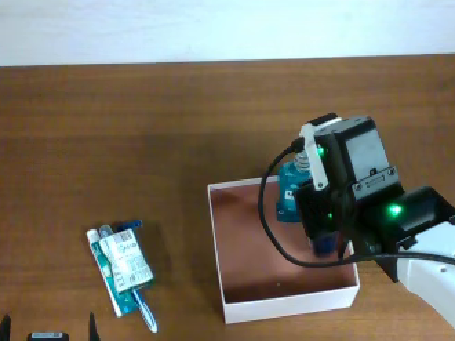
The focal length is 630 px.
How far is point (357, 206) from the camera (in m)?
0.614
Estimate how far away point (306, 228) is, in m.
0.741
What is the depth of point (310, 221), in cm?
73.9
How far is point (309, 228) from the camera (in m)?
0.741
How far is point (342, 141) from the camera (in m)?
0.602
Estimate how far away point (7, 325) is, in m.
0.751
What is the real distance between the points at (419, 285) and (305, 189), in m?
0.219
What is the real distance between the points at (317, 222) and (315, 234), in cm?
1.4
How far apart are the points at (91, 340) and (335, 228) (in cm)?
31.6
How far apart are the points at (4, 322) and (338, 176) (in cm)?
42.6
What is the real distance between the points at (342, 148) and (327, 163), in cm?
3.0
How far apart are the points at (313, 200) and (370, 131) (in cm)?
15.1
